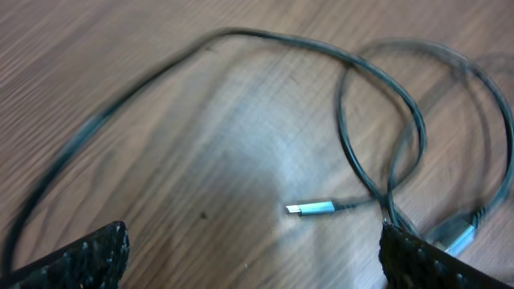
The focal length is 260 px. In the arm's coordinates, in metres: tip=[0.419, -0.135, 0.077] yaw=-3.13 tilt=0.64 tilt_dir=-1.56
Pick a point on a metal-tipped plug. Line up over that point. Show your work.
Metal-tipped plug: pixel (318, 208)
Spot straight below the gripper: (256, 217)
Offset right in the picture ≈ 0.042 m
Offset up in the picture ≈ 0.007 m
Picture right, in the arm's axes = (cos(yaw), sin(yaw)) = (cos(-3.13), sin(-3.13)) = (-1.000, -0.012)
Picture up, in the arm's axes = (-sin(yaw), cos(yaw)) = (0.012, -1.000)
Move = offset right × picture right + offset up × picture up = 0.042 × (-1.000, -0.012) + 0.007 × (0.012, -1.000) = (-0.042, -0.008) m
Goal = tip + move = (0.419, -0.135) + (-0.042, -0.008) = (0.377, -0.143) m
Distance to move = √((-0.042)² + (-0.008)²) = 0.043 m
Lined up before the move (within 0.02 m)? 0.043 ≥ 0.02, so no
